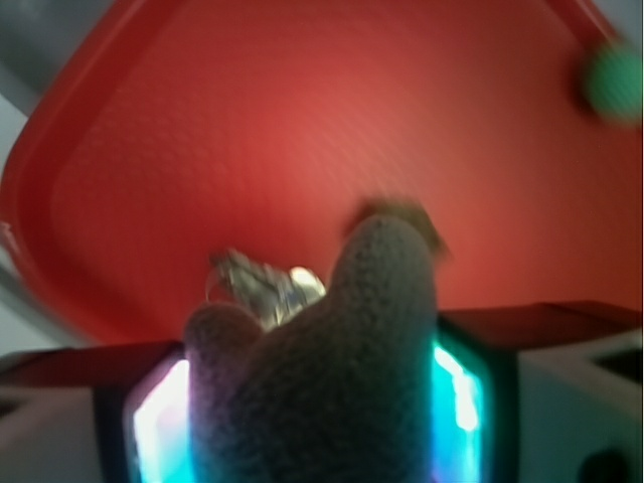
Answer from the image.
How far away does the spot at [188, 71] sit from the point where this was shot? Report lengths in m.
About 0.148 meters.
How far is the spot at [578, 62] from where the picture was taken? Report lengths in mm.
About 158 millimeters.
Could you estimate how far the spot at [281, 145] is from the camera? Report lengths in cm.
About 15.7 centimeters.
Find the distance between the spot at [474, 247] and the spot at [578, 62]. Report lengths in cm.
About 11.3 centimeters.
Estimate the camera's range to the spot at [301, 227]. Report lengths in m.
About 0.164 meters.
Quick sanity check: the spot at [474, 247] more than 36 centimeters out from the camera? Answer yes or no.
No.
